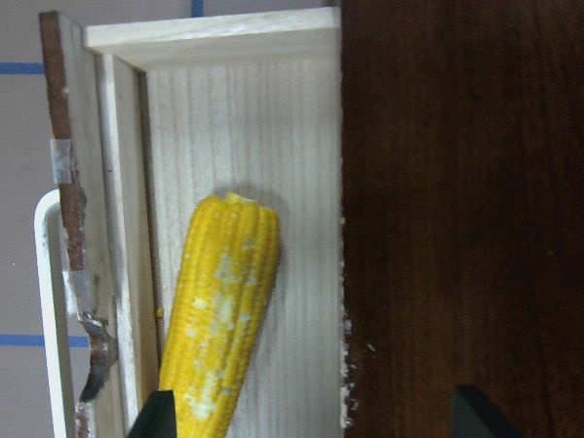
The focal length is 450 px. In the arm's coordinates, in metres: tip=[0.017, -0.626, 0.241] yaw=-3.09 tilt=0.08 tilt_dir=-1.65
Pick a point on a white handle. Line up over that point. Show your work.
White handle: pixel (48, 210)
Going straight down, the gripper lands at: (294, 320)
Offset right in the picture ≈ -0.136 m
Offset up in the picture ≈ 0.071 m
Picture right, in the arm's axes = (cos(yaw), sin(yaw)) = (cos(-3.09), sin(-3.09)) = (-0.999, -0.052)
Picture up, in the arm's axes = (-sin(yaw), cos(yaw)) = (0.052, -0.999)
Move = offset right × picture right + offset up × picture up = -0.136 × (-0.999, -0.052) + 0.071 × (0.052, -0.999) = (0.140, -0.064) m
Target = tip + move = (0.017, -0.626) + (0.140, -0.064) = (0.157, -0.690) m
Length of the move = √(0.140² + (-0.064)²) = 0.154 m
Lined up already (within 0.02 m)? 0.154 ≥ 0.02, so no
